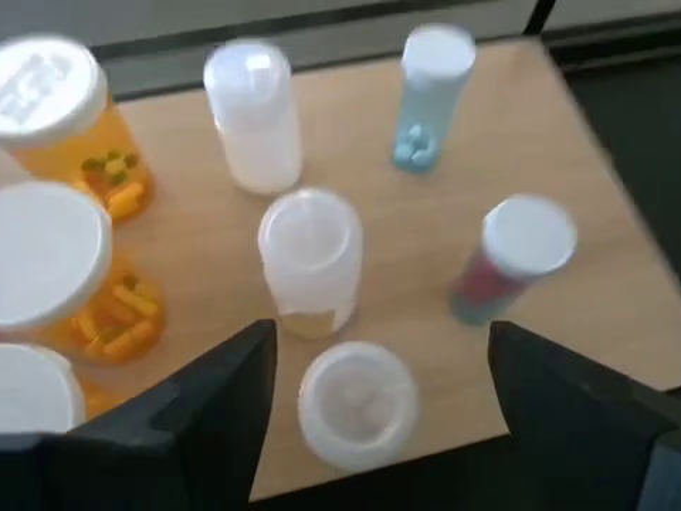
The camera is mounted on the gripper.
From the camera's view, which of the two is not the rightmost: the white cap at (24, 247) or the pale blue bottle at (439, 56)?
the white cap
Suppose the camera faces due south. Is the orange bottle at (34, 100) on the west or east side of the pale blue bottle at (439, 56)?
east
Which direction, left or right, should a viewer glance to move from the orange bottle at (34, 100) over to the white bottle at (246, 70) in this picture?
right
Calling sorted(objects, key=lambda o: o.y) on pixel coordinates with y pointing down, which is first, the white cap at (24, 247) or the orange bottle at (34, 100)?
the orange bottle
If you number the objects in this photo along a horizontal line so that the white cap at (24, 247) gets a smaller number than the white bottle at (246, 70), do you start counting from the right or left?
left
